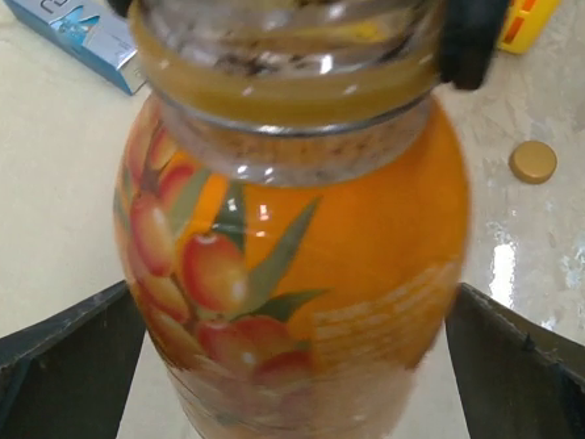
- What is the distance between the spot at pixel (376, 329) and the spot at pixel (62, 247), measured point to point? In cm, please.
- approx. 45.3 cm
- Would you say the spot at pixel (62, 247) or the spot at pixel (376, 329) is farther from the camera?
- the spot at pixel (62, 247)
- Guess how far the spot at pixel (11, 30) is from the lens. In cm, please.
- approx. 58.2 cm
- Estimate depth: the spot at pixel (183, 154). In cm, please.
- approx. 6.6 cm
